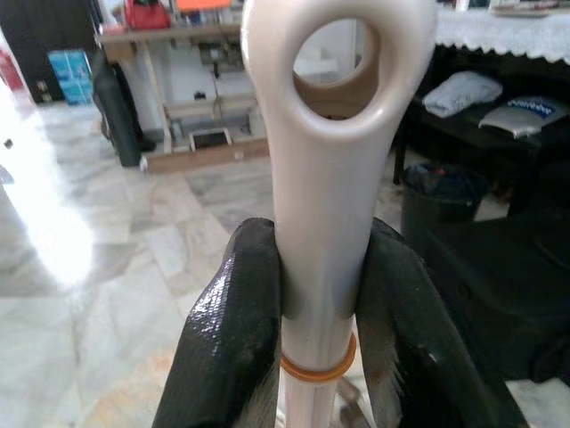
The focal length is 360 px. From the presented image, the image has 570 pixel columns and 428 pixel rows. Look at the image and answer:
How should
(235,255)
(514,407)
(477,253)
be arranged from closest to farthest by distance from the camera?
1. (514,407)
2. (235,255)
3. (477,253)

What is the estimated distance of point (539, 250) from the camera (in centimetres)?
90.1

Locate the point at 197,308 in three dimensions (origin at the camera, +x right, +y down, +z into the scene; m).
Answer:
(-0.017, 0.018, 0.067)

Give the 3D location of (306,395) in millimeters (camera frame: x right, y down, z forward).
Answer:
(6, 62, 121)

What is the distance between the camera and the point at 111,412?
857mm

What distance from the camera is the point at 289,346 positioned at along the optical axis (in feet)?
0.32

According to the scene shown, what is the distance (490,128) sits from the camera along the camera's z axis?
3.531 ft

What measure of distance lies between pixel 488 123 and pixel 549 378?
688 mm

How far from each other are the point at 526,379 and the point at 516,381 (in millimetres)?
23

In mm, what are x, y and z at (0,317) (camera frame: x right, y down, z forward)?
(-891, 326, 1118)

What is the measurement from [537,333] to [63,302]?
131.8 centimetres

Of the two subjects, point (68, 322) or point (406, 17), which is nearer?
point (406, 17)

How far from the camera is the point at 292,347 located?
0.10m

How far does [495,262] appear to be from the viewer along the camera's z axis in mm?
868

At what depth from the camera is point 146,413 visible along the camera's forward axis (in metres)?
0.85

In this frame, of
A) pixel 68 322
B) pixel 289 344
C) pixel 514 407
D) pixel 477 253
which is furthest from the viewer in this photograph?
pixel 68 322

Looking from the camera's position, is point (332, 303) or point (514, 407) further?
point (332, 303)

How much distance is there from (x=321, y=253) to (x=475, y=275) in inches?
35.01

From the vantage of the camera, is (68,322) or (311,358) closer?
(311,358)

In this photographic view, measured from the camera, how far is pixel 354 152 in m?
0.06

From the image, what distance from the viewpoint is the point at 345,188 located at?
6.5 cm

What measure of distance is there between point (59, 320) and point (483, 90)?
1.54 m
